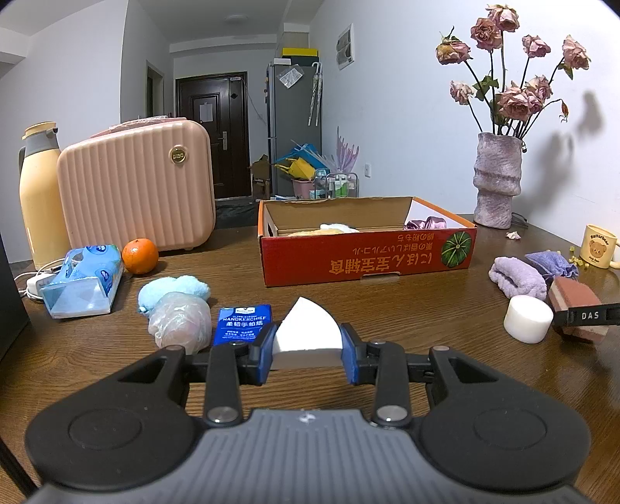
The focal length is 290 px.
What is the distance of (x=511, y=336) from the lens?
256mm

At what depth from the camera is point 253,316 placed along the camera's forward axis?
0.888 feet

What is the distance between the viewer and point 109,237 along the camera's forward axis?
434 millimetres

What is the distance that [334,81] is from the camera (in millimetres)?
2281

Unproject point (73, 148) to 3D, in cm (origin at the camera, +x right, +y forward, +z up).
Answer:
(-41.3, 35.4, 19.3)

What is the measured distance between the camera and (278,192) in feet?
10.010

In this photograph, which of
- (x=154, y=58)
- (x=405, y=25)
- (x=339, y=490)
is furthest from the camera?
(x=154, y=58)

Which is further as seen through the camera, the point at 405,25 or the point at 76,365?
the point at 405,25

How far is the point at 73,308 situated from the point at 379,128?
1.796m

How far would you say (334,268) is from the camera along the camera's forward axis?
1.238 feet

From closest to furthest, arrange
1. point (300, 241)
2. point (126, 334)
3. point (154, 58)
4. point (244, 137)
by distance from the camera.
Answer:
point (126, 334), point (300, 241), point (154, 58), point (244, 137)

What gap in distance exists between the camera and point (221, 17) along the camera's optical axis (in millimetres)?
2635

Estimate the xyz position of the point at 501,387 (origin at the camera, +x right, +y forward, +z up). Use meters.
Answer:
(0.053, 0.061, -0.035)

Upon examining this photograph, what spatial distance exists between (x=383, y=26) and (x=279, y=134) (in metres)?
1.683

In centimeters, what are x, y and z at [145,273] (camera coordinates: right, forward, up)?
(-26.1, 41.3, -2.3)

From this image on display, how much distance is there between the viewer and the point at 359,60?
173.1 cm

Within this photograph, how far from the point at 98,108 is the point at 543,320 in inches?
120.10

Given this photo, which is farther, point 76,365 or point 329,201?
point 329,201

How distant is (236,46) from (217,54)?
335 millimetres

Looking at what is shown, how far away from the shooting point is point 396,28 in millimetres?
1180

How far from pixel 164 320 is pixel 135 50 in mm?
3264

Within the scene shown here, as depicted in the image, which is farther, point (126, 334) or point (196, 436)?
point (126, 334)

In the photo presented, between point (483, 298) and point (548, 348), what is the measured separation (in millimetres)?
121
